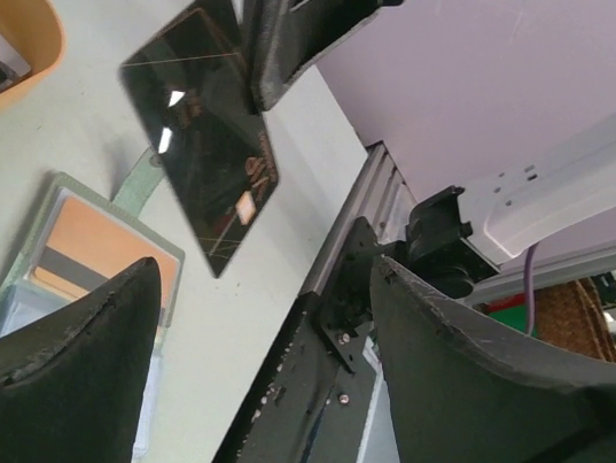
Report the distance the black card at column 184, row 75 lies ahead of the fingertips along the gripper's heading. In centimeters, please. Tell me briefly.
I'd say 3.5 cm.

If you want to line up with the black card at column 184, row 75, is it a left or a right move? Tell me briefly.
Left!

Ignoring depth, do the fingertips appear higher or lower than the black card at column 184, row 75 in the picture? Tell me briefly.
In the picture, the fingertips appear lower than the black card at column 184, row 75.

